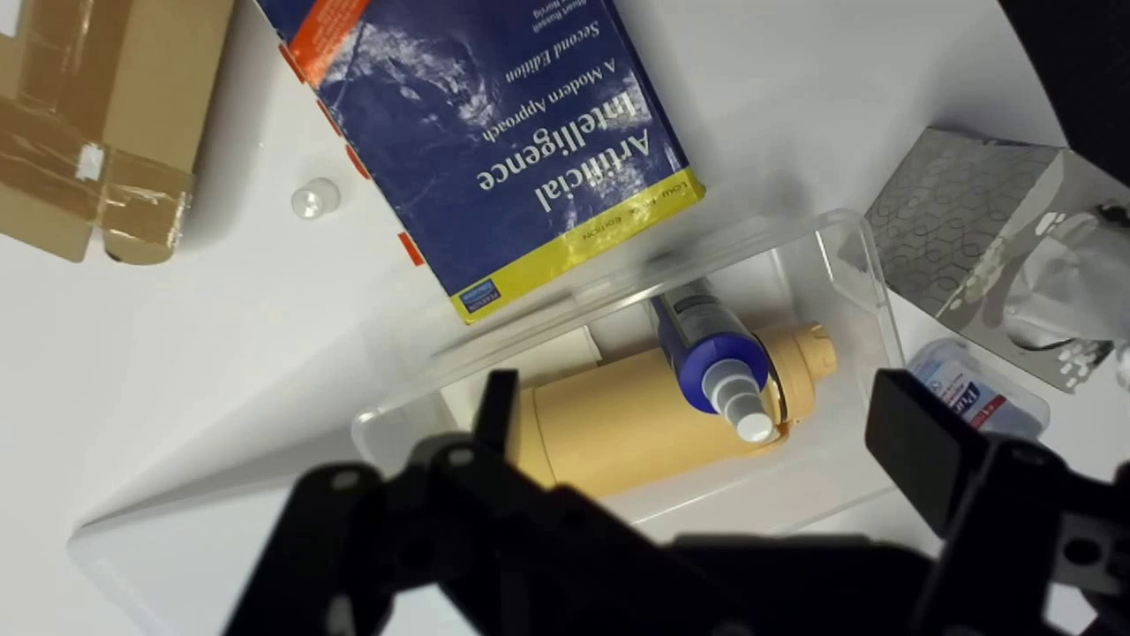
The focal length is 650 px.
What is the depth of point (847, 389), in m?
0.518
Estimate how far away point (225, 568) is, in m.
0.474
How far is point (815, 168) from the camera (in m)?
0.462
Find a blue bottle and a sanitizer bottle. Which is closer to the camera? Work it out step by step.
Blue bottle: pixel (706, 348), depth ≈ 34.3 cm
Sanitizer bottle: pixel (980, 389), depth ≈ 45.2 cm
Compare the depths: 34.3 < 45.2
Closer: blue bottle
